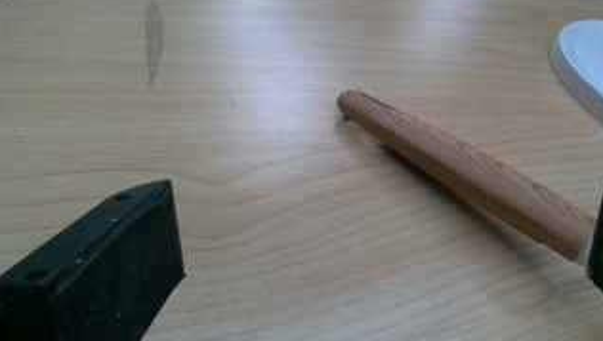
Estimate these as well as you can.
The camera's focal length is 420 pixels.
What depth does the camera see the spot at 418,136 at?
roughly 16.9 cm
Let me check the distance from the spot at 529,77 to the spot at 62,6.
roughly 28.1 cm
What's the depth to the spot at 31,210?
roughly 14.1 cm
